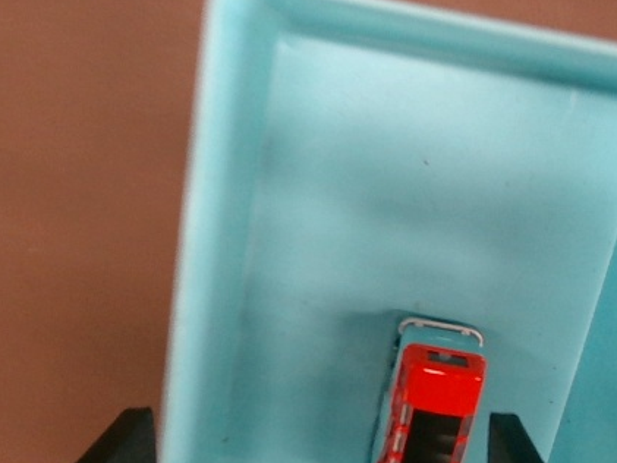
Seen from the camera, the bus at (430, 437) lies at a depth of 312 mm.
From the point at (72, 295) to the box at (232, 233) it is 128 mm.
The distance of the bus at (430, 437) from the point at (312, 223) is about 140 mm.
The box at (232, 233) has a depth from the camera of 319 mm.
In this image, the depth of the point at (522, 361) is roughly 349 mm.
The point at (547, 85) lies at roughly 307 mm from the camera.
In camera coordinates, the point at (151, 144) has a depth of 347 mm.
Measured from the camera, the point at (12, 188) is 364 mm away.
